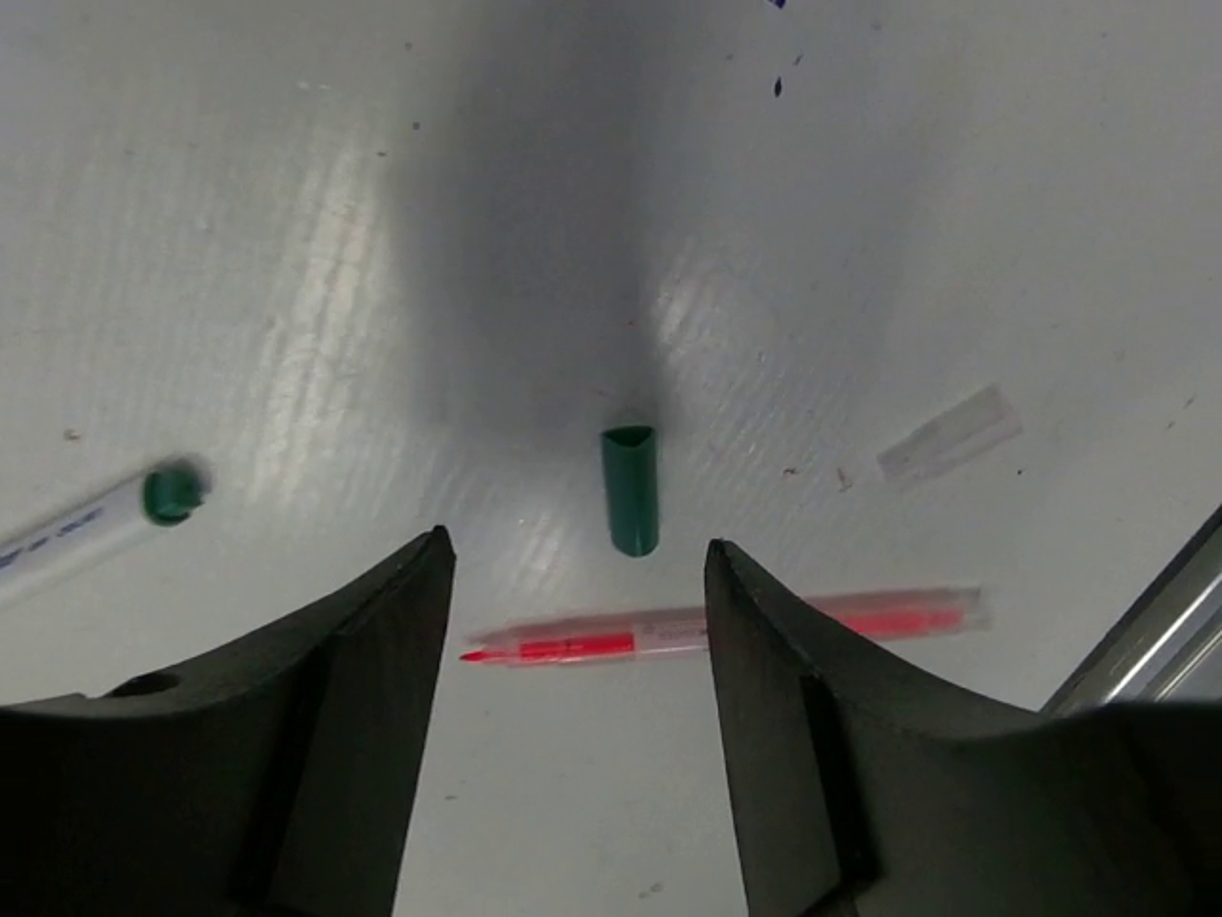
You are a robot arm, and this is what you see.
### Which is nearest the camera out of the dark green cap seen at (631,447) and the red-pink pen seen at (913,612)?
The dark green cap.

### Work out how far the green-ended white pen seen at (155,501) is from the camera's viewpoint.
16.4 cm.

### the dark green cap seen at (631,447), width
1.2 cm.

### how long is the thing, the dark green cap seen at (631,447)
3.3 cm.

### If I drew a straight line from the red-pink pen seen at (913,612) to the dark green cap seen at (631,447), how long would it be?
10.2 cm.

